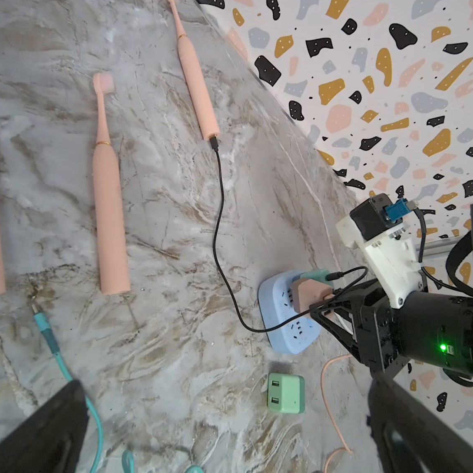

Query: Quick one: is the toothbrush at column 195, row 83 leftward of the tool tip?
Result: Yes
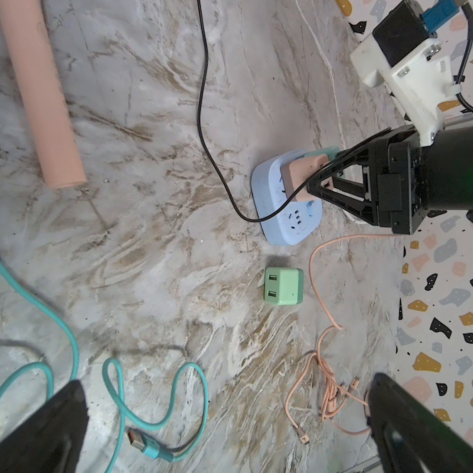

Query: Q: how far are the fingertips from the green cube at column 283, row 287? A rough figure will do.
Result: About 0.24 meters
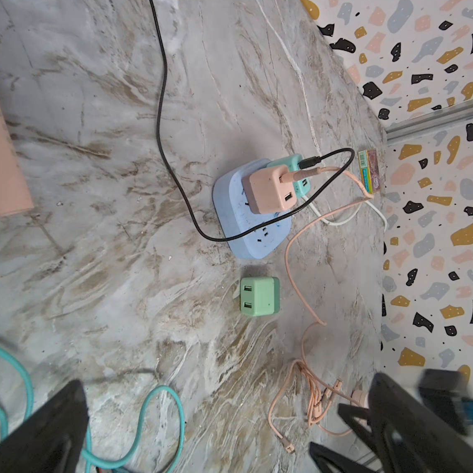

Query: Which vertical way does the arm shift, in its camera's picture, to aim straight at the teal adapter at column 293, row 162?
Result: Up
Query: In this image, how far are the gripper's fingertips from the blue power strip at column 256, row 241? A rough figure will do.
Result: About 0.22 meters
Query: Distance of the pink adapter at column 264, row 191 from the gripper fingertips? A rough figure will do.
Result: About 0.21 meters
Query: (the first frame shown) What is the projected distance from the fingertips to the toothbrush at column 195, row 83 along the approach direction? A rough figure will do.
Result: About 0.36 meters
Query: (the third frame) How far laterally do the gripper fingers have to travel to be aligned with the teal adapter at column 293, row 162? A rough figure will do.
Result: Right 0.07 meters
